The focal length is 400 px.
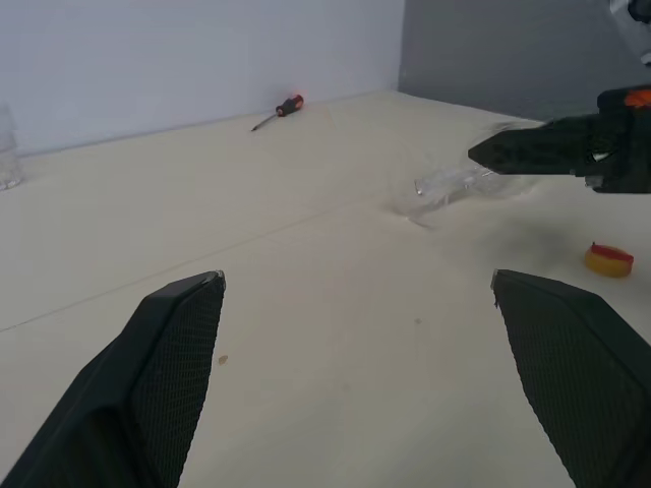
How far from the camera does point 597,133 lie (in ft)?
0.74

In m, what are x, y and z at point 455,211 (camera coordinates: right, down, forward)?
(0.121, -0.032, 0.376)

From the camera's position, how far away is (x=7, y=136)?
444 mm

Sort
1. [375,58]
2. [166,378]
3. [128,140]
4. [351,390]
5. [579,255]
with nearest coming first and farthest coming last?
[166,378] < [351,390] < [579,255] < [128,140] < [375,58]

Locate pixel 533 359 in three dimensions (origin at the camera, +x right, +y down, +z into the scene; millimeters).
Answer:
(43, 24, 84)

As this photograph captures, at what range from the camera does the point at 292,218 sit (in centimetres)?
37.2

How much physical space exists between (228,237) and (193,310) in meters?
0.27

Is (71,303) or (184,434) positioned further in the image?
(71,303)

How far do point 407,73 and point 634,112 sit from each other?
26.95 inches

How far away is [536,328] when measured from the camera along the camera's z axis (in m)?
0.08

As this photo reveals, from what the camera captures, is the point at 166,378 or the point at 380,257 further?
the point at 380,257

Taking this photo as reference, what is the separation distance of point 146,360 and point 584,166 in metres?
0.26

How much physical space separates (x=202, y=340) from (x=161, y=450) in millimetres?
24

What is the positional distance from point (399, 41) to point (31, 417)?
2.789 feet

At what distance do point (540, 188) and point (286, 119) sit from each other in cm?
41.5

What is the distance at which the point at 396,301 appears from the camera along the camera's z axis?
0.27 m

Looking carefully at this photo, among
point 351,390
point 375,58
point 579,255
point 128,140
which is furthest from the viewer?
point 375,58

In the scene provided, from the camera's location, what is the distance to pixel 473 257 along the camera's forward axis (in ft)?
1.03

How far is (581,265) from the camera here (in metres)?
0.30

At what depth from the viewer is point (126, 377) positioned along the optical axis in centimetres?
5.9

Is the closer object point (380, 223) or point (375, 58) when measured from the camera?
point (380, 223)

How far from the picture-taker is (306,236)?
34.6 cm

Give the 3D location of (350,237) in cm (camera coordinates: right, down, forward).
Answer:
(2.0, -0.7, 34.3)
